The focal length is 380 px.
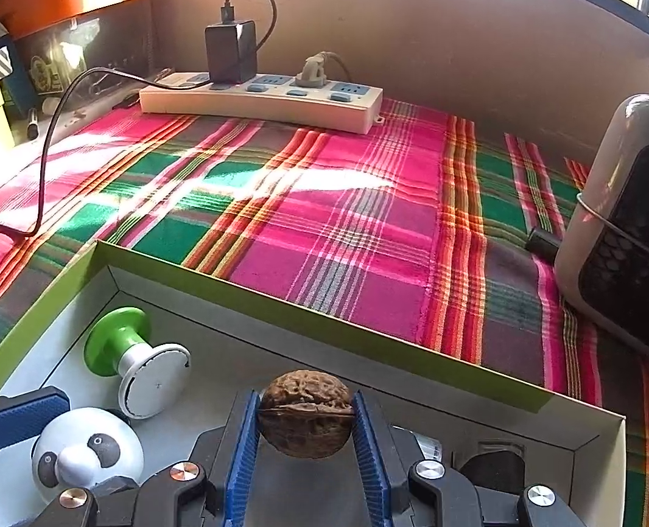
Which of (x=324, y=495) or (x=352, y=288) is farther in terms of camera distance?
(x=352, y=288)

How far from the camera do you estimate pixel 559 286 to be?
186 millimetres

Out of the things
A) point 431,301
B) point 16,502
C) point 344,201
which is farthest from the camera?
point 344,201

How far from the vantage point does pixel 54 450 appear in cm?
9.1

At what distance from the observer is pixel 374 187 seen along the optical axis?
0.254m

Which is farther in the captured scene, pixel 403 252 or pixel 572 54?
pixel 572 54

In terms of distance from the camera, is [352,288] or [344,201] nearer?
[352,288]

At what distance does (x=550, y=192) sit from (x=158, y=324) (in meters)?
0.320

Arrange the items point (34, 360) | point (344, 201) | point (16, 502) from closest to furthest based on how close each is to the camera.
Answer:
point (16, 502)
point (34, 360)
point (344, 201)

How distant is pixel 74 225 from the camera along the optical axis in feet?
0.706

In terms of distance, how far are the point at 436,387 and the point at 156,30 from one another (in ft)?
2.017

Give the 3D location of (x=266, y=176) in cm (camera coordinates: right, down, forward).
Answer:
(-3.9, -6.1, 25.4)

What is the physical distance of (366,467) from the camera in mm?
88

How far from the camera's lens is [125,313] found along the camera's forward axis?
12.9 cm

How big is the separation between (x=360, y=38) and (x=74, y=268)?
0.423 m

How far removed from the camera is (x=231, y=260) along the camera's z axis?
19.5 cm

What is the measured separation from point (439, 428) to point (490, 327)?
0.066 meters

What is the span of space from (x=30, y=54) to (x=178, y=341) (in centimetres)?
55.2

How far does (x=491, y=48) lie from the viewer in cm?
35.7

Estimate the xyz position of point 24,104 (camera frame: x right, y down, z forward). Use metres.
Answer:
(-0.438, -0.257, 0.389)

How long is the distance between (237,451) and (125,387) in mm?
54

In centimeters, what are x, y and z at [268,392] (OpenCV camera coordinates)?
(-1.7, 3.9, 10.9)

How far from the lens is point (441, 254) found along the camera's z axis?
21.0 cm
